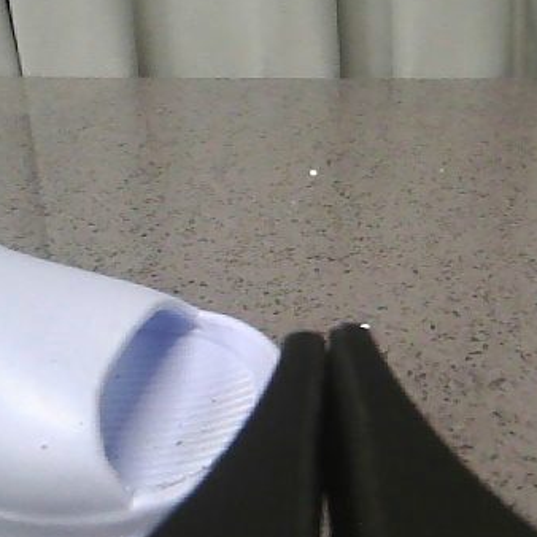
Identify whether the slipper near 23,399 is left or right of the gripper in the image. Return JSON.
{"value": "left"}
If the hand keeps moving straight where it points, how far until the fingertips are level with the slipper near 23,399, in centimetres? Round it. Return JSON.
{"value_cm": 7}
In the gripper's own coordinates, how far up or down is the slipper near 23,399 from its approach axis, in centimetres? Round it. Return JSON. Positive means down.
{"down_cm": 5}
